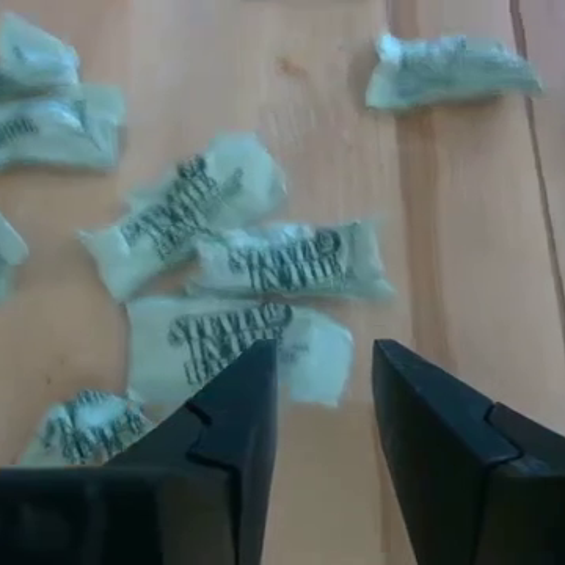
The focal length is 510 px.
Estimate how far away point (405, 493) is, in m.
0.089
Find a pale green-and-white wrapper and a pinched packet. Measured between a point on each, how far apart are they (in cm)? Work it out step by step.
Pale green-and-white wrapper: at (190, 331), depth ~ 13.7 cm
Pinched packet: at (455, 68), depth ~ 15.6 cm
Difference in the image plane ~ 11.0 cm
Depth difference = 15.6 - 13.7 = 1.9 cm
Distance = sqrt(difference in the image plane**2 + depth difference**2) = sqrt(11.0**2 + 1.9**2) = 11.2 cm
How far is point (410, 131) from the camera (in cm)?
16.2
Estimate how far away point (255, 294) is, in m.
0.139
